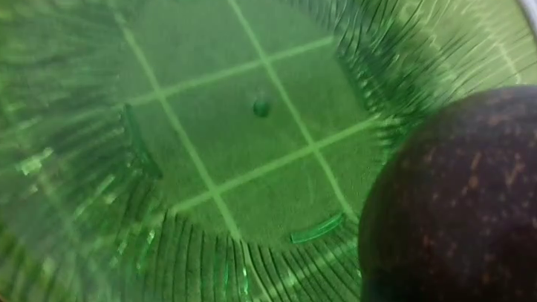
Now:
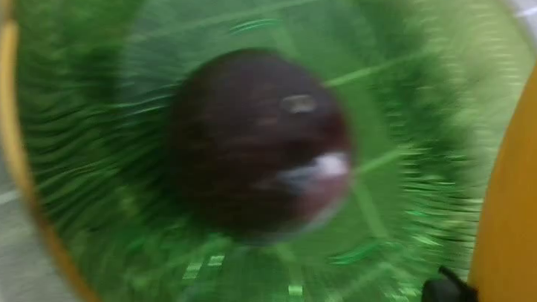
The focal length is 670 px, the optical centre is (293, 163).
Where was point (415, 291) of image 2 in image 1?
hidden
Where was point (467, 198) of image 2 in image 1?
hidden
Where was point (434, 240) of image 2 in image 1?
hidden
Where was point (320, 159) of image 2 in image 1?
moved
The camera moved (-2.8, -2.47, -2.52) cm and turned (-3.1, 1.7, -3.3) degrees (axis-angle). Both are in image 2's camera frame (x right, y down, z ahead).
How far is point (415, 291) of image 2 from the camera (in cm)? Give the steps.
In image 1: hidden, so can't triangulate
Depth by eye: about 28.6 cm
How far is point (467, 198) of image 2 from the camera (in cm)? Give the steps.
In image 1: hidden, so can't triangulate
Depth by eye: about 31.1 cm
